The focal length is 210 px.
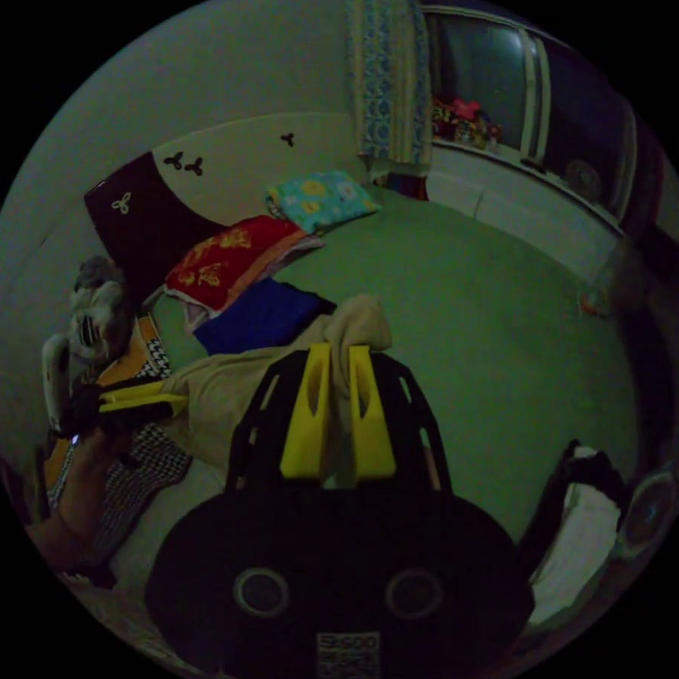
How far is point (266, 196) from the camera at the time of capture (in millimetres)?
873

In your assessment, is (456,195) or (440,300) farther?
(456,195)

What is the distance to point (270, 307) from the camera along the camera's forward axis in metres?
0.569

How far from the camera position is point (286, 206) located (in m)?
0.832

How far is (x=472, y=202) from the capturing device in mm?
1036

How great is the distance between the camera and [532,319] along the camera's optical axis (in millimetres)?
542

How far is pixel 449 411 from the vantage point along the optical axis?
396 millimetres

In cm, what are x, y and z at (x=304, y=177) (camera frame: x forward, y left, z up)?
(94.3, 19.3, 87.3)

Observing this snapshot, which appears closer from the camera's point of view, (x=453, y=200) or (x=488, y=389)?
(x=488, y=389)

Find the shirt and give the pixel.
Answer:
(222, 392)

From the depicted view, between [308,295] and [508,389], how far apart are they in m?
0.587

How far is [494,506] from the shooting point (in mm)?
259

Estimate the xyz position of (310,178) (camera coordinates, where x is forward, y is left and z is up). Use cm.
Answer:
(90.7, 15.4, 83.1)

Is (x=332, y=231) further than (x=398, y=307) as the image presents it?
Yes

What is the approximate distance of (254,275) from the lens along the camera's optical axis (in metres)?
0.697

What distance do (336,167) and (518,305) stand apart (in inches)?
49.66

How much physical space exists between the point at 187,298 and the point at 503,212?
1.686 m

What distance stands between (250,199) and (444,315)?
970mm
